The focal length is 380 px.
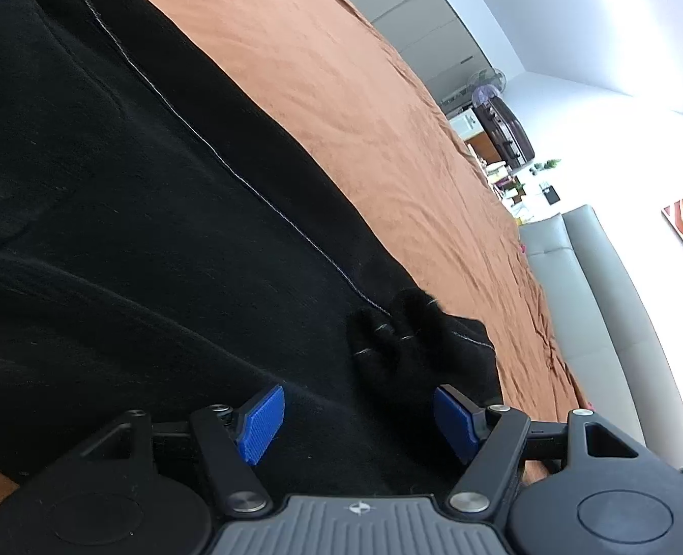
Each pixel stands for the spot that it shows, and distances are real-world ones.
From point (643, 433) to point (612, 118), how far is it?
7.781 feet

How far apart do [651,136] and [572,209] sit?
102.1cm

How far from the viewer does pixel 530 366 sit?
0.855 meters

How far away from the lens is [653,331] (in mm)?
1285

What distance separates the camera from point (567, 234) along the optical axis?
6.038 ft

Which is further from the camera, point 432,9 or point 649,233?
point 432,9

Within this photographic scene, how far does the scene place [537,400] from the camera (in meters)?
0.757

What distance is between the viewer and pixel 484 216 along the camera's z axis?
1153 millimetres

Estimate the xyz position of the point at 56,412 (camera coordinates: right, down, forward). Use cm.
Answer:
(-8.7, 3.9, 8.5)

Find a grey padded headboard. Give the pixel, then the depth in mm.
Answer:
(606,287), 1528 mm

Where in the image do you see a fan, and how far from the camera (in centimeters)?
(489, 89), 293.0 centimeters

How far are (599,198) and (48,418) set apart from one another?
2.626 m

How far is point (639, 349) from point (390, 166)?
5.007 ft

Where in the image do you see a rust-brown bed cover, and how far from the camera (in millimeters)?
[357,94], 595 millimeters

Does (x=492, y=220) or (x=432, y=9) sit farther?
(x=432, y=9)

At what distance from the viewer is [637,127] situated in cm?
199.2

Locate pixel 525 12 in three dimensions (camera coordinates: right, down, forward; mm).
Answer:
(1601, -2427, 2486)

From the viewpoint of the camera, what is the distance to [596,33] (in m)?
1.987

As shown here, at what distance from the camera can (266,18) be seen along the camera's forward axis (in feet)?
1.433

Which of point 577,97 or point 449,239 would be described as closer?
point 449,239
